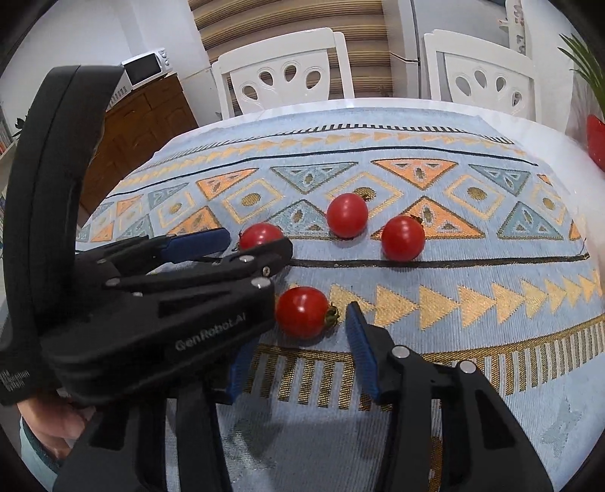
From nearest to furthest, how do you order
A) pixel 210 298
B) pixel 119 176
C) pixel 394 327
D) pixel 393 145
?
1. pixel 210 298
2. pixel 394 327
3. pixel 393 145
4. pixel 119 176

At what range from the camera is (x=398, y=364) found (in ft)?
0.231

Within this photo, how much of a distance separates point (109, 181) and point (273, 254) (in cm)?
132.2

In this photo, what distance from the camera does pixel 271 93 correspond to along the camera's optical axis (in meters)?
0.508

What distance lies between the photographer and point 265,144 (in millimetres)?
262

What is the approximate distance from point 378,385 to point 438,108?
446mm

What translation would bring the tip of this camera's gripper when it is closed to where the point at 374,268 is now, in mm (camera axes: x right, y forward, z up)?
(44, 11, 25)

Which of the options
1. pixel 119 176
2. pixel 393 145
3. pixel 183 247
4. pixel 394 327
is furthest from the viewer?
pixel 119 176

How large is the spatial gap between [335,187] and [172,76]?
5.915ft

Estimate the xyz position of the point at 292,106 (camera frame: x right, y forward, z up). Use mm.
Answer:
(-20, 407, 288)

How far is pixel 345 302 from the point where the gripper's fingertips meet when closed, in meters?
0.024

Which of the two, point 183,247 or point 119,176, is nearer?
point 183,247

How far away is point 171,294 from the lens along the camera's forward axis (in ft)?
0.217

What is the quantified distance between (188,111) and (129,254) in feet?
5.975

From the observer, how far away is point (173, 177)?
284mm

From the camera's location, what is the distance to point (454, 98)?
0.375 meters

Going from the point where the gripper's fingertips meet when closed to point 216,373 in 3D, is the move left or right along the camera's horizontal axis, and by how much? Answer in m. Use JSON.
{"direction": "left", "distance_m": 0.030}

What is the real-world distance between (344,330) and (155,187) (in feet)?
1.052

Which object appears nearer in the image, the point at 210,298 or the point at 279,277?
the point at 210,298

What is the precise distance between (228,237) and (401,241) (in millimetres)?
127

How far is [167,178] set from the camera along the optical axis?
0.951ft

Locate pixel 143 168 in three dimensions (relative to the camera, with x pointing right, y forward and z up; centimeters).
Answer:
(-31.0, 35.7, 15.8)

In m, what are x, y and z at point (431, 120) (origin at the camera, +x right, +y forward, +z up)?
(0.187, 0.264, 0.188)

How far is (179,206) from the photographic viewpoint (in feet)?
0.761

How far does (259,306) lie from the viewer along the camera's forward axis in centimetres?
7.9

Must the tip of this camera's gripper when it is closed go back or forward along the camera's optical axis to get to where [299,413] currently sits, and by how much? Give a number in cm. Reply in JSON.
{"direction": "back", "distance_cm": 3.2}

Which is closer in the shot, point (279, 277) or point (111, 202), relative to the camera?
point (279, 277)
